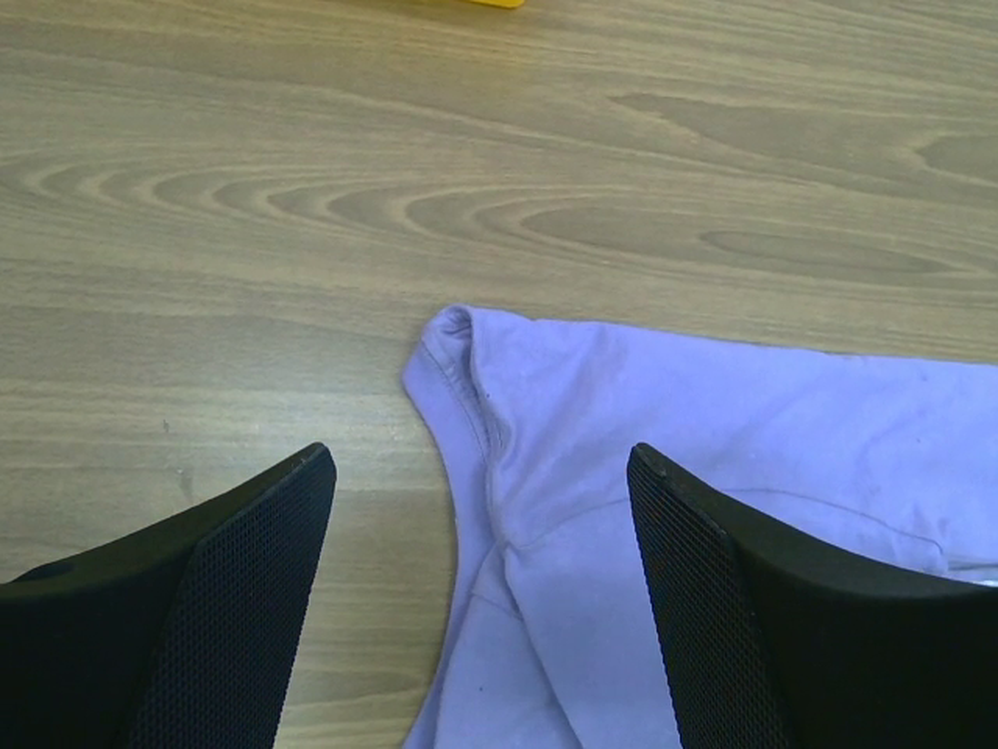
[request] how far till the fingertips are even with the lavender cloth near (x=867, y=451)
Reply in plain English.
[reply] 0.086 metres or so.
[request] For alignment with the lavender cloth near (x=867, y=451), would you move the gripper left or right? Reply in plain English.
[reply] Right for the lavender cloth near (x=867, y=451).
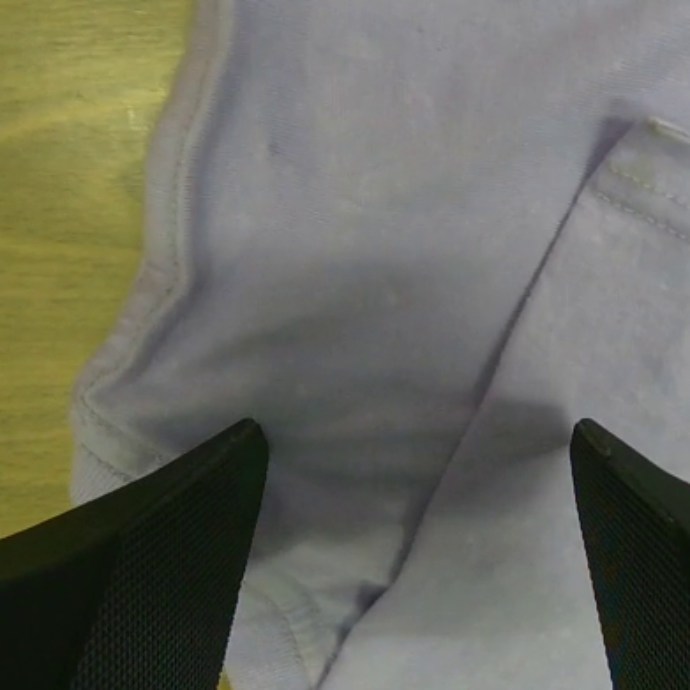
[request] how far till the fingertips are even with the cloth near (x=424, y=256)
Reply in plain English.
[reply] 0.025 metres or so.
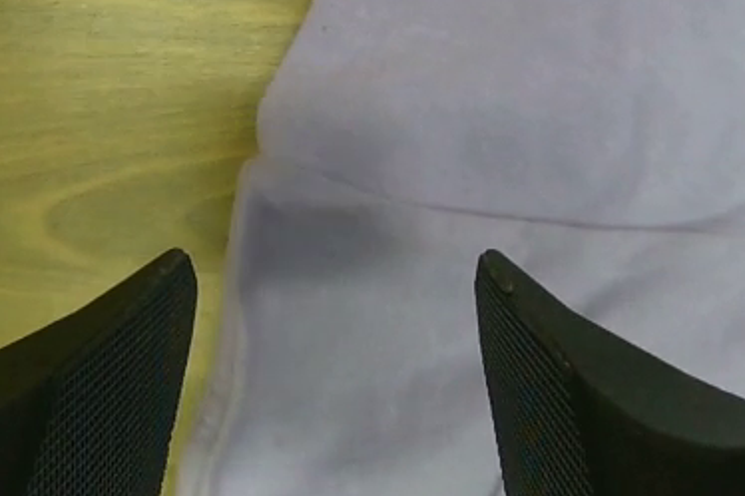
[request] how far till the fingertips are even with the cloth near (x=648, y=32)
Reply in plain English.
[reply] 0.057 metres or so.
